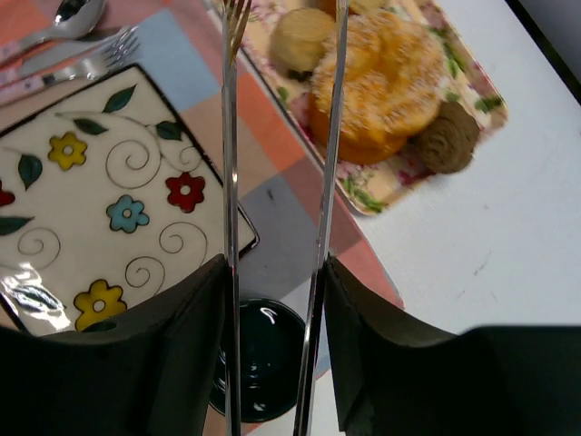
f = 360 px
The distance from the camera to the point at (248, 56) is 0.37 m.
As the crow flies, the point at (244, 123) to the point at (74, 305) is 0.23 m.
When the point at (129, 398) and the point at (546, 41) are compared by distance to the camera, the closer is the point at (129, 398).
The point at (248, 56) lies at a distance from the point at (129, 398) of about 0.37 m.
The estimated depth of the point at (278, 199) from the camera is 0.35 m.
